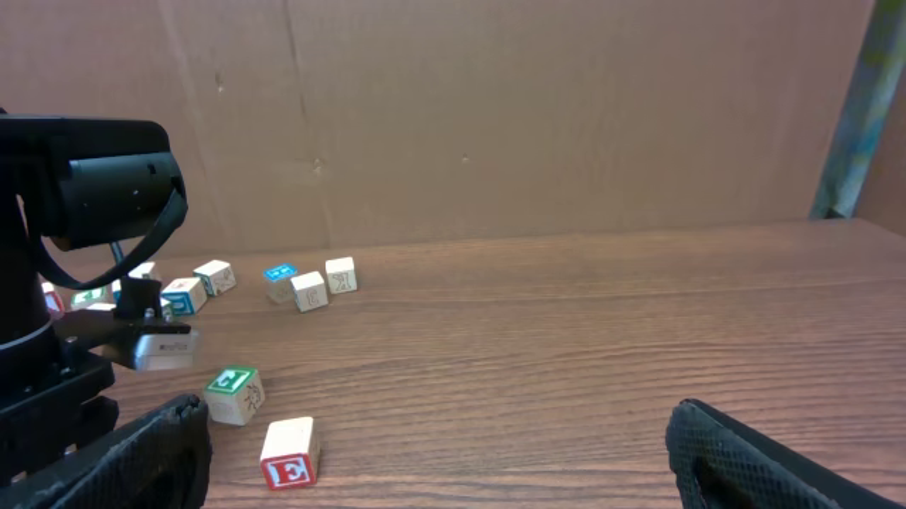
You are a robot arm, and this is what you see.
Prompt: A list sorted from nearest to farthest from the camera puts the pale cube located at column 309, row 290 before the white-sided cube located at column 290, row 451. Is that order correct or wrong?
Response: Wrong

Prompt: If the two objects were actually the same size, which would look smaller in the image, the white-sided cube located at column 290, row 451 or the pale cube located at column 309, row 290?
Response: The pale cube

